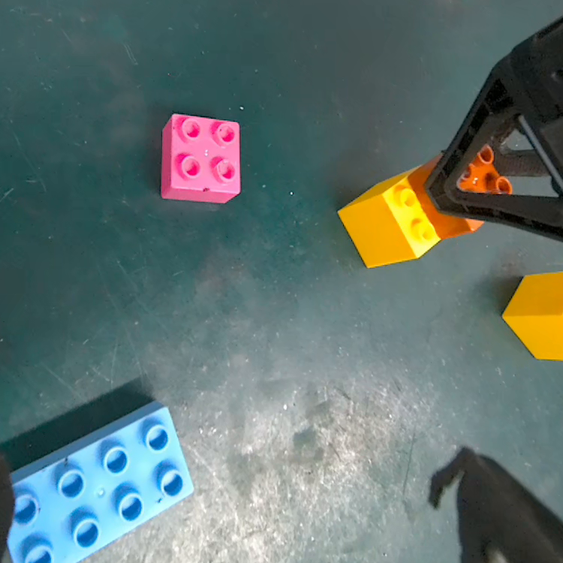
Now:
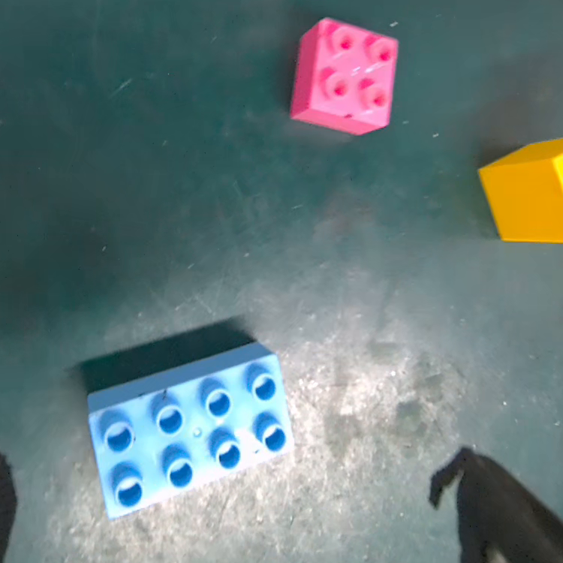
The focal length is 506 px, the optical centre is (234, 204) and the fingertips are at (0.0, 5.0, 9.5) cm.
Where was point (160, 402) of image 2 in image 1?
[61, 470]
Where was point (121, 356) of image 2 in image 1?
[27, 437]
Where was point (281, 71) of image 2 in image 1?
[149, 160]
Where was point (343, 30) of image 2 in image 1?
[191, 121]
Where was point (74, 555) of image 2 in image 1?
out of view
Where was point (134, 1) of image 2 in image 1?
[11, 121]
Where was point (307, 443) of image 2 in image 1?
[214, 487]
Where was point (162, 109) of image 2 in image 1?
[45, 208]
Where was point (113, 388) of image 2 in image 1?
[23, 468]
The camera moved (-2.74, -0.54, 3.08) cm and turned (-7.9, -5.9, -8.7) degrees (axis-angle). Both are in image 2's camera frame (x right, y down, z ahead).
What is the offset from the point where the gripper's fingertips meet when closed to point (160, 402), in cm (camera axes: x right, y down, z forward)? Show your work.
Same point in image 1: (61, 470)
Lens distortion: small
Corrected for the turn = (61, 470) rotated by (7.9, 5.9, 8.7) degrees = (95, 358)
Shift in x = 95 - 160 = -65 px
Pixels from centre = 95 - 234 = -139 px
Depth = (focal length · move right - pixels from centre · move ahead) / shift = (506 · (-2.74) - (-139) · 3.08) / (-65) = (-1386.44 - (-428.12)) / (-65) = -958.32 / (-65) = 14.7 cm
Right of the camera ≈ -2.2 cm
Down from the camera ≈ 5.4 cm
Offset = (right, down, depth) - fingertips = (-2.2, 5.4, 14.7) - (0.0, 5.0, 9.5) = (-2.2, 0.4, 5.2) cm
Between the fingers? no
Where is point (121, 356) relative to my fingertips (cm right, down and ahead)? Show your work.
Same point in image 1: (27, 437)
Lens distortion: small
Corrected for the turn = (27, 437) rotated by (7.9, 5.9, 8.7) degrees = (69, 324)
Shift in x = 69 - 121 = -52 px
Pixels from centre = 69 - 234 = -165 px
Depth = (focal length · move right - pixels from centre · move ahead) / shift = (506 · (-2.74) - (-165) · 3.08) / (-52) = (-1386.44 - (-508.2)) / (-52) = -878.24 / (-52) = 16.9 cm
Right of the camera ≈ -3.8 cm
Down from the camera ≈ 4.8 cm
Offset = (right, down, depth) - fingertips = (-3.8, 4.8, 16.9) - (0.0, 5.0, 9.5) = (-3.8, -0.2, 7.4) cm
Between the fingers? no
